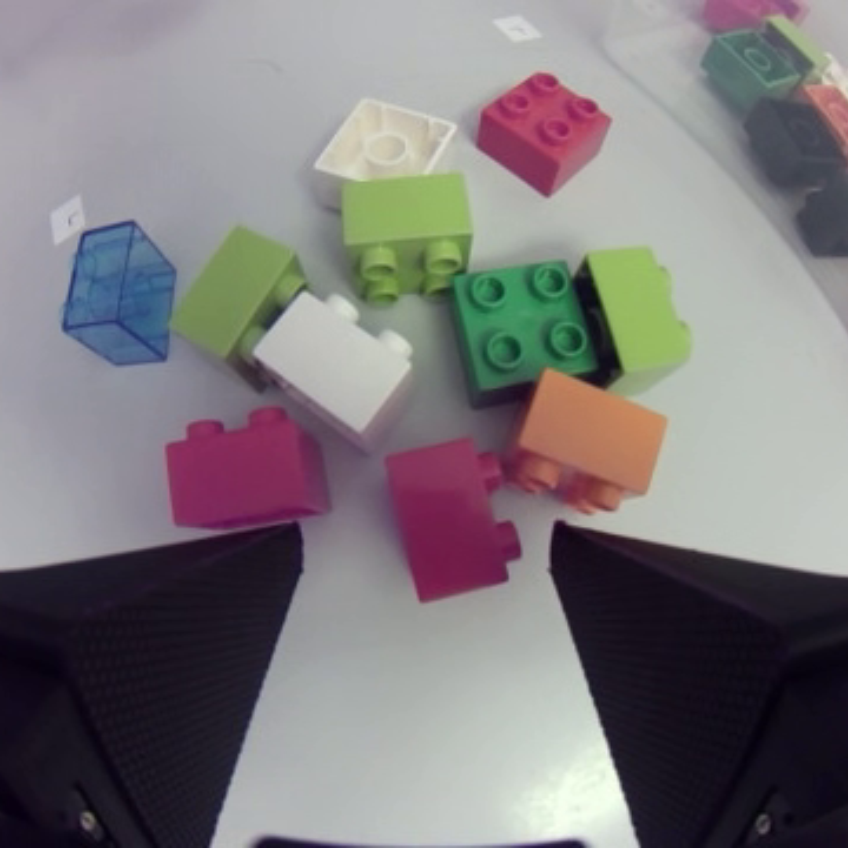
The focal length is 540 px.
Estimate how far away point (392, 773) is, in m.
0.119
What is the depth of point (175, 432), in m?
0.142
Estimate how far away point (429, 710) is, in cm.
12.5
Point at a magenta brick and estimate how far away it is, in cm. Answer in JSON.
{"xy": [455, 519], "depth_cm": 10.8}
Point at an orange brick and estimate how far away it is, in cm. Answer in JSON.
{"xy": [590, 441], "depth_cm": 11.2}
